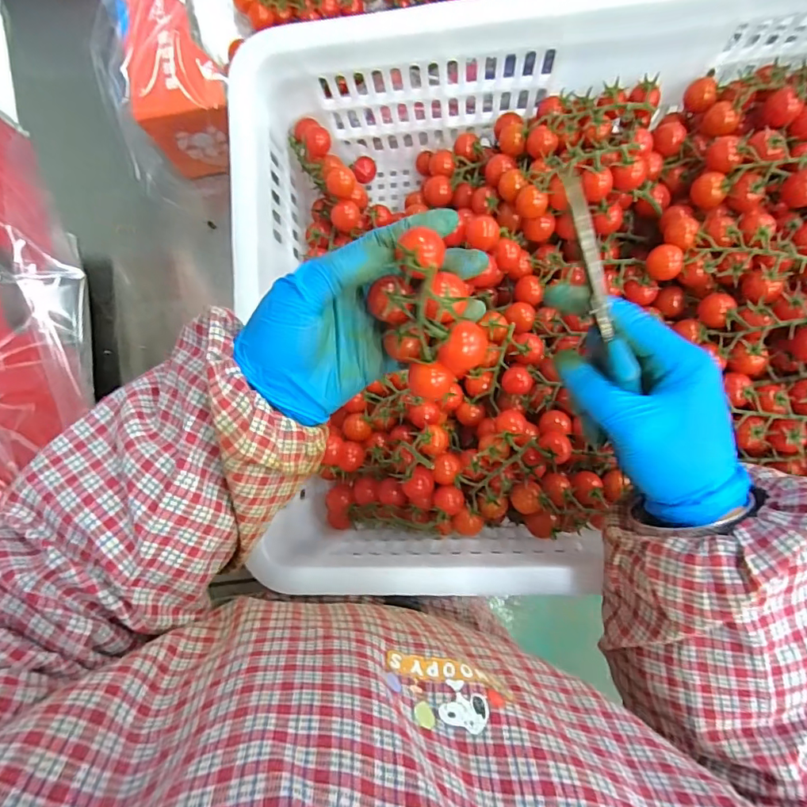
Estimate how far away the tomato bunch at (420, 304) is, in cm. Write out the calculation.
Endpoints: (415, 227), (439, 401)
Physical span ≈ 9.7 cm
Span in the image = √((439 − 415)² + (401 − 227)²) = 176 px
Focal length ≈ 480 px
Distance = focal length × physical span / span in the image = 480 × 9.7 / 176 = 26.5 cm
